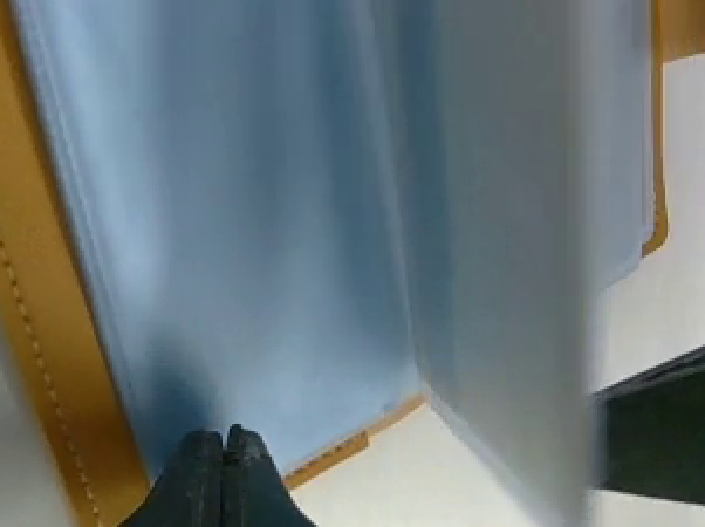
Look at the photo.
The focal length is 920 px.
depth of the surface at (441, 474) ... 20 cm
proximity winner the surface at (680, 317) vs the surface at (345, 129) ... The surface at (345, 129)
the surface at (408, 3) z distance from camera ... 15 cm
the surface at (582, 432) camera range ... 14 cm
depth of the surface at (226, 43) ... 14 cm
the surface at (593, 434) observed depth ... 14 cm
